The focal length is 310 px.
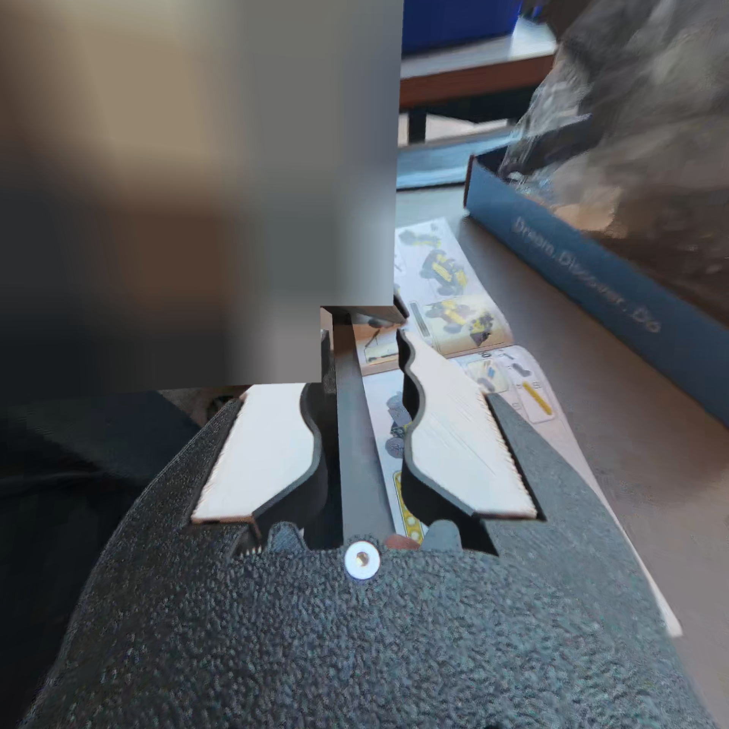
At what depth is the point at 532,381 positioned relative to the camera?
23.2cm

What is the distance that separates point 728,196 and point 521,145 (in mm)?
158

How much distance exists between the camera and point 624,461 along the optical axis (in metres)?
0.19

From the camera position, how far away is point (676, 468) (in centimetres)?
18.9

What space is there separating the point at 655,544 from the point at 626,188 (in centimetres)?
24.4

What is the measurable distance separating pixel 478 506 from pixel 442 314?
233 millimetres

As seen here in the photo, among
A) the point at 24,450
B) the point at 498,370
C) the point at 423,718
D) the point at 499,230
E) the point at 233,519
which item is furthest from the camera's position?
the point at 499,230

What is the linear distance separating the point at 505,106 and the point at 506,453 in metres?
0.62

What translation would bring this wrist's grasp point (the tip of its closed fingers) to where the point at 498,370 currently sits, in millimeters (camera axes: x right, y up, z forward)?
(106, -19, 87)

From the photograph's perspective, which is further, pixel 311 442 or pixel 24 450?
pixel 24 450

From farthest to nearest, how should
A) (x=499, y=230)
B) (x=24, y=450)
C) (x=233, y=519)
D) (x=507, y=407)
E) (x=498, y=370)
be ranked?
(x=499, y=230)
(x=498, y=370)
(x=24, y=450)
(x=507, y=407)
(x=233, y=519)

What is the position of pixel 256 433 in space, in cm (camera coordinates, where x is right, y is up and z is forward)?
(-2.9, -1.8, 8.1)

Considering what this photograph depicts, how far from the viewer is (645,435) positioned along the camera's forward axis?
202 mm

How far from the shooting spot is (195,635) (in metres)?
0.04

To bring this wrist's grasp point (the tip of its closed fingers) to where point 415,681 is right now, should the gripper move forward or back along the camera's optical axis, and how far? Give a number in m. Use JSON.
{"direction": "back", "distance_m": 0.113}

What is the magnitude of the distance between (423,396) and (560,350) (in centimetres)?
20.5

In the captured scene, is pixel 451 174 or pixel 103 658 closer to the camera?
pixel 103 658

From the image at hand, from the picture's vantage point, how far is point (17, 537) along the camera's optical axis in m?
0.15

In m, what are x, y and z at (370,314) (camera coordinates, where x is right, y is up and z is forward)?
(0.005, 0.042, 0.256)

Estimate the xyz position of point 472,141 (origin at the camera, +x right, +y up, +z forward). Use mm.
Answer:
(162, 333, 458)

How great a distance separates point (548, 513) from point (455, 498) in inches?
0.74

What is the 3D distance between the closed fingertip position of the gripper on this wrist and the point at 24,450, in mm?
199

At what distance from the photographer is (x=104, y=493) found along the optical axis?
200 mm

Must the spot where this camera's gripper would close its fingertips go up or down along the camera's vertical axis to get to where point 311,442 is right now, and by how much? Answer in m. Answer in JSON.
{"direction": "down", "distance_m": 0.034}

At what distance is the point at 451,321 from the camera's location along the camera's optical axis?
0.896ft

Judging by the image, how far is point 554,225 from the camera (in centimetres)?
25.4
